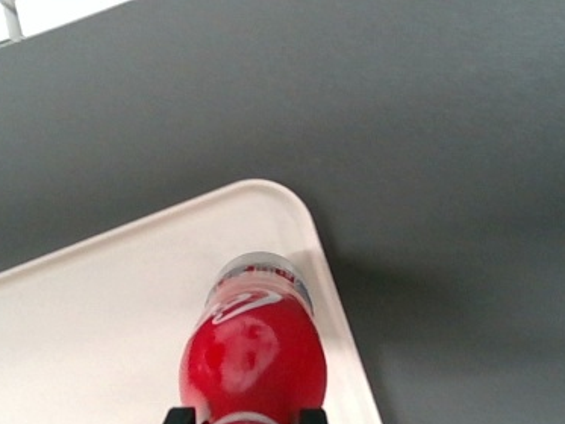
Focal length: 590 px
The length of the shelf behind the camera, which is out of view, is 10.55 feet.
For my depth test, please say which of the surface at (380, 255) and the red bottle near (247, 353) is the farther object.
the surface at (380, 255)
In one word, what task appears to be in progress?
Grasping
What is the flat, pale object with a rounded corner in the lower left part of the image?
A cream-coloured tray
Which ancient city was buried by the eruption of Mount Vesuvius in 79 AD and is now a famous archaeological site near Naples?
The city was Pompeii.
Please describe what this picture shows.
A shiny red drink container with white markings is on a cream-coloured tray that rests on a dark grey surface, with two dark gripper tips at the bottom edge.
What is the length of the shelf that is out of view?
The shelf is 10.55 feet long.
